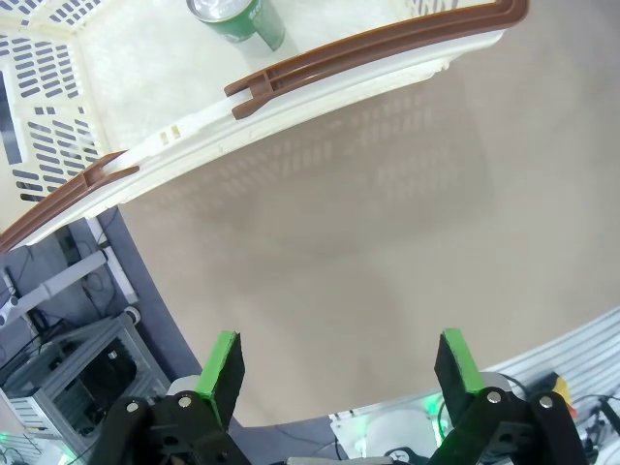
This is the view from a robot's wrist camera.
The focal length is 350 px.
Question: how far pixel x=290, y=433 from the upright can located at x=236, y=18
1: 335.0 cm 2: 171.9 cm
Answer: 2

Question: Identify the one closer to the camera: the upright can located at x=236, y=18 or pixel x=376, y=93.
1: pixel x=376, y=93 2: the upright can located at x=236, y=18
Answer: 2

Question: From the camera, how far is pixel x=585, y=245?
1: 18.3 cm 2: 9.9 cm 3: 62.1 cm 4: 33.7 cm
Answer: 4

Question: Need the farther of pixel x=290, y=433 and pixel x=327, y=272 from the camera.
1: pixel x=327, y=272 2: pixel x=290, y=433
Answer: 2

